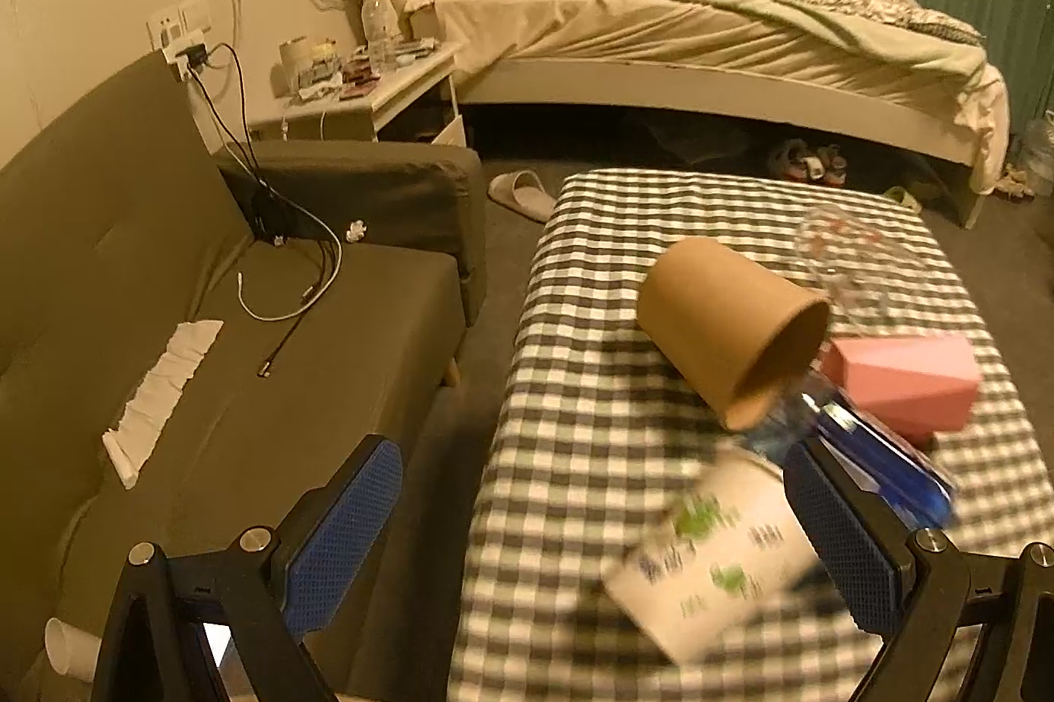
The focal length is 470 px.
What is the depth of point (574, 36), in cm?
115.1
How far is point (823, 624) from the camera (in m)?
0.174
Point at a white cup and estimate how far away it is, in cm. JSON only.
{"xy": [729, 547], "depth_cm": 15.5}
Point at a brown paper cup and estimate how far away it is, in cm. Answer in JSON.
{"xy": [742, 331], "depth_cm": 21.4}
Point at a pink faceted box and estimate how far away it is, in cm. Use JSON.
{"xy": [919, 385], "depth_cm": 21.3}
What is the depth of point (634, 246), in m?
0.375
